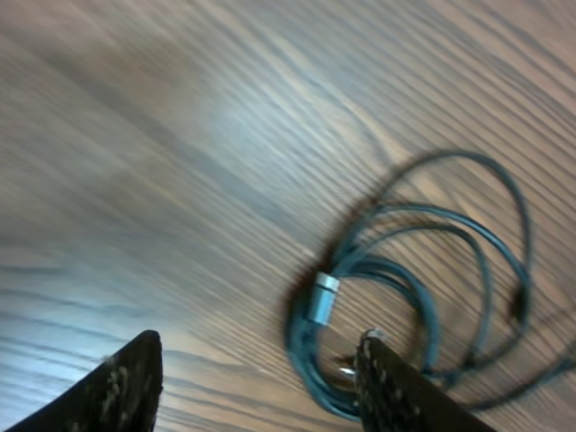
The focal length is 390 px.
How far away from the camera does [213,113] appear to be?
203 mm

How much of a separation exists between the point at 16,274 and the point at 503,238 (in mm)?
296

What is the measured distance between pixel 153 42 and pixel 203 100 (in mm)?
36

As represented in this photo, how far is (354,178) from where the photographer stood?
23.2 centimetres

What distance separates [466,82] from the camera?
239mm

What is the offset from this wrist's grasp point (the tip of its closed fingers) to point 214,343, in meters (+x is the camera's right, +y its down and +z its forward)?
(-0.038, 0.042, 0.135)

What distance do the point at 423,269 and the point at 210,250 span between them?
13.8 cm

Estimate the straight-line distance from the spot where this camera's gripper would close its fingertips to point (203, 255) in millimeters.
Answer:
130

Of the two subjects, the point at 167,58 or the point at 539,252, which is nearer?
the point at 167,58

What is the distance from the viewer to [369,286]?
0.250 m

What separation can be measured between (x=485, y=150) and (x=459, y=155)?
19 millimetres

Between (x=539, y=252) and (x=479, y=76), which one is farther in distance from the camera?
(x=539, y=252)

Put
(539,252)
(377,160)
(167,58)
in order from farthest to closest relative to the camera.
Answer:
1. (539,252)
2. (377,160)
3. (167,58)

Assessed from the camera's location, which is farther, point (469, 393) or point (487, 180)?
point (469, 393)

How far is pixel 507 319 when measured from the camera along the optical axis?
28.6 cm

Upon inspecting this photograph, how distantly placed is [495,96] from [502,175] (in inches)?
1.99

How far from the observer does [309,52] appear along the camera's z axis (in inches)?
8.27

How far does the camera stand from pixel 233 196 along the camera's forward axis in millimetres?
215

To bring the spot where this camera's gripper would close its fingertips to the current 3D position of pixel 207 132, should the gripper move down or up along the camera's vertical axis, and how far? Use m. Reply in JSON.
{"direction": "up", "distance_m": 0.078}

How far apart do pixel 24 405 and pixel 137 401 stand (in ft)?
0.621

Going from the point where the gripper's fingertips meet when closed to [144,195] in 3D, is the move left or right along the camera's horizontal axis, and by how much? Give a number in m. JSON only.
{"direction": "left", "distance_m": 0.069}

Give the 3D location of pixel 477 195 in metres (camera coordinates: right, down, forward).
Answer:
(0.121, -0.013, 0.257)

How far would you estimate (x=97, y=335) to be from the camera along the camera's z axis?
21.1 centimetres

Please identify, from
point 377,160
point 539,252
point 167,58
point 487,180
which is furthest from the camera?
point 539,252

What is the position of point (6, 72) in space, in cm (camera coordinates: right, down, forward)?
(-13.2, -6.8, 17.4)

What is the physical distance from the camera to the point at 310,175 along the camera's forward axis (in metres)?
0.225

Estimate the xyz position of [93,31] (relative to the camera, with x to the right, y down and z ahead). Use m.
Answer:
(-0.094, -0.088, 0.181)
